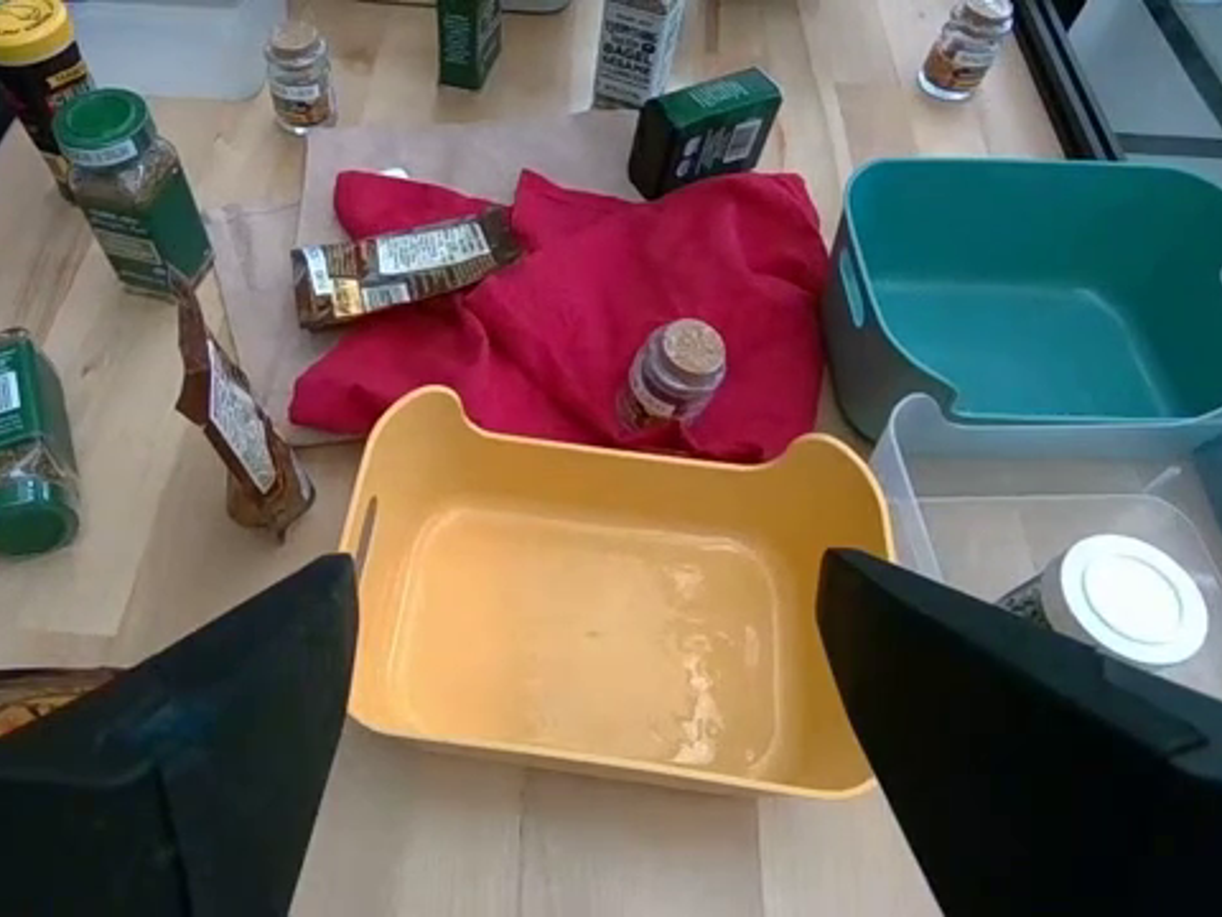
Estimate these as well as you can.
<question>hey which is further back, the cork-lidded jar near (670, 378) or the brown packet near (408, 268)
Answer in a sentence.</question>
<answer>Checking the cork-lidded jar near (670, 378) against the brown packet near (408, 268), the farther from the camera turns out to be the brown packet.</answer>
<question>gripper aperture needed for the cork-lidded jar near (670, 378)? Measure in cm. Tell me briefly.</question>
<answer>The cork-lidded jar near (670, 378) is approximately 4.1 centimetres in width.</answer>
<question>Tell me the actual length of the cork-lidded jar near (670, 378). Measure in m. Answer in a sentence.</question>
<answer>The estimate for the length of the cork-lidded jar near (670, 378) is 0.058 metres.</answer>
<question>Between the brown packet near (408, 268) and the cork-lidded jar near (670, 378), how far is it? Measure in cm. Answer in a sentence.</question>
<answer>The distance separating the cork-lidded jar near (670, 378) and the brown packet near (408, 268) is roughly 15.9 centimetres.</answer>
